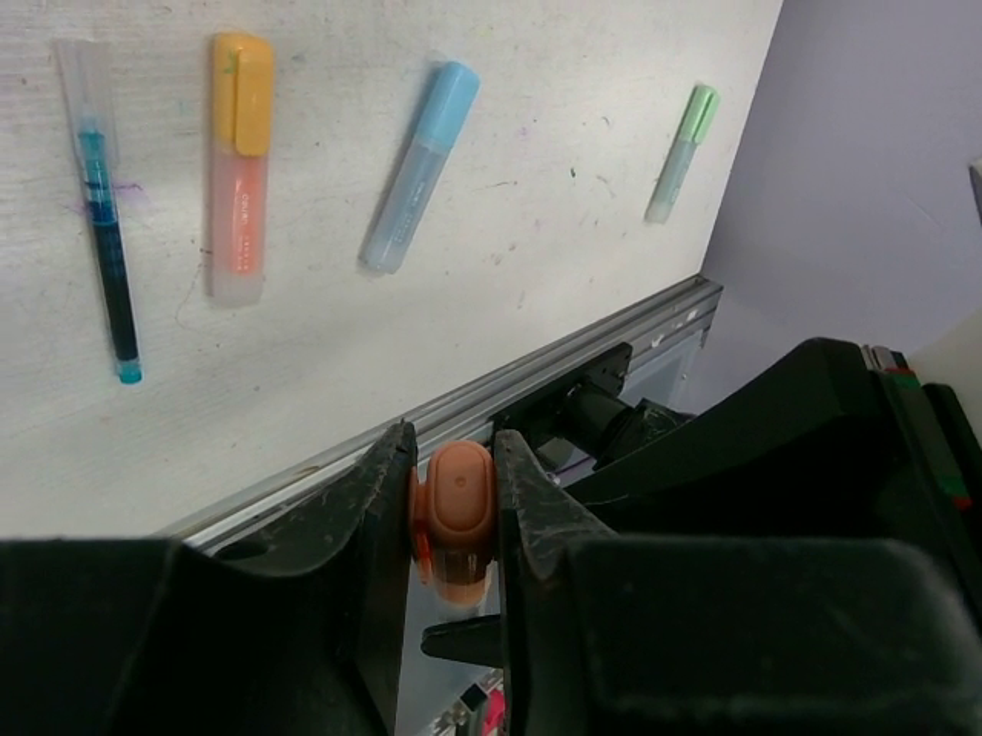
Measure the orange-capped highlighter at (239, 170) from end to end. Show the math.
Real size: about 11.9 cm
Edge pixels: (235, 306), (244, 35)
Apparent size = sqrt((244 - 235)^2 + (306 - 35)^2) = 271 px
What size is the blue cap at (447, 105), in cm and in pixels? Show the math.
Real size: about 4.3 cm
Edge pixels: (431, 143), (465, 66)
Apparent size = sqrt((465 - 431)^2 + (143 - 66)^2) = 84 px
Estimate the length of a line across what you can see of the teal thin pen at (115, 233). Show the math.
Real size: about 13.5 cm
Edge pixels: (80, 41), (140, 365)
Apparent size = sqrt((140 - 80)^2 + (365 - 41)^2) = 330 px
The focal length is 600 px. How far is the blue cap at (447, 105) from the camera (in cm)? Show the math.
Distance = focal length * real size / apparent size = 600 * 4.3 / 84 = 30.7 cm
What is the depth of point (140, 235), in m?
0.256
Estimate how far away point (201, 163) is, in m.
0.261
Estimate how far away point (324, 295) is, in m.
0.340
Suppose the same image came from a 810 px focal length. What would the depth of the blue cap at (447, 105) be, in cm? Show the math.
Distance = focal length * real size / apparent size = 810 * 4.3 / 84 = 41.5 cm
